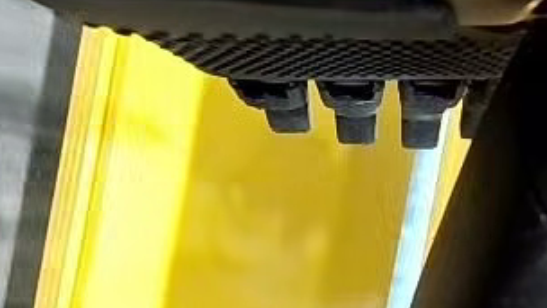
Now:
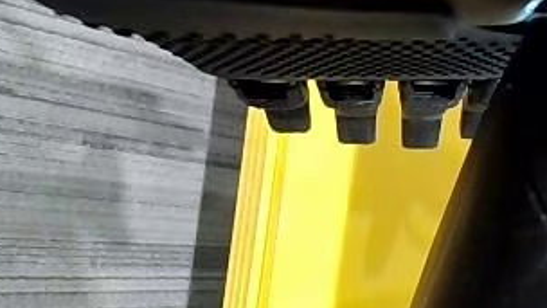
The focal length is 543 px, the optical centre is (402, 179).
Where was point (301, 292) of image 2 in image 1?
[157, 112]
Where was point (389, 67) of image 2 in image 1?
on the gripper
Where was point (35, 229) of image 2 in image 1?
out of view
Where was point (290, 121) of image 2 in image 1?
on the gripper
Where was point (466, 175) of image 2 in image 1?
on the gripper
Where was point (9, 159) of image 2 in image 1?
out of view
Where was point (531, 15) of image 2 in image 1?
on the gripper
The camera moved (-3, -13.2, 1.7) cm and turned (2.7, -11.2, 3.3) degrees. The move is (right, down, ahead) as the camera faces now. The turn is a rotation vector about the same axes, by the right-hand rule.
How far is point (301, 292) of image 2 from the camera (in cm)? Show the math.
Same point in image 1: (157, 112)
Lens distortion: small
With the camera's turn undone = (157, 112) rotated by (-2.7, 11.2, -3.3) degrees = (274, 152)
Disparity in y = 152 - 292 = -140 px
Pixels from centre = 152 - 179 = -27 px
Depth = (focal length · move down - pixels from centre · move ahead) / disparity = (543 · (-13.2) - (-27) · 1.7) / (-140) = (-7167.6 - (-45.9)) / (-140) = -7121.7 / (-140) = 50.9 cm
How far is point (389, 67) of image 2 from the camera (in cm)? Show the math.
Same point in image 1: it moves with the camera, so can't triangulate
Depth ≈ 9.6 cm
